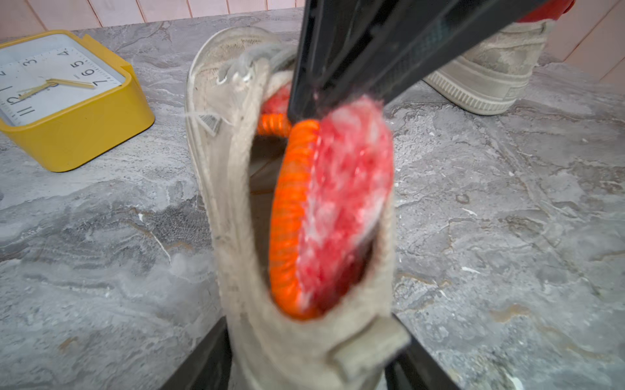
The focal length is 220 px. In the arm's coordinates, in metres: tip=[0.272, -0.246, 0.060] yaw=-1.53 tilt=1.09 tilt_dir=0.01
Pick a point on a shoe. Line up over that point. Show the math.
Shoe: at (482, 80)
Going straight down, the gripper lands at: (301, 335)
Error right in the image ≈ 0.205 m
Error up in the image ≈ 0.239 m
Image right, in the arm's axes = (cos(yaw), sin(yaw)) = (cos(-1.53), sin(-1.53)) = (0.041, -0.999)
Image up, in the arm's axes = (-sin(yaw), cos(yaw)) = (0.999, 0.041)
Move = error right × image right + error up × image up = 0.205 × (0.041, -0.999) + 0.239 × (0.999, 0.041) = (0.247, -0.195) m
New position = tip + move = (0.272, -0.246) + (0.247, -0.195) = (0.519, -0.441) m
Length of the move = √(0.247² + (-0.195)²) = 0.315 m
Lined up before moving (within 0.02 m)? 0.315 ≥ 0.02, so no
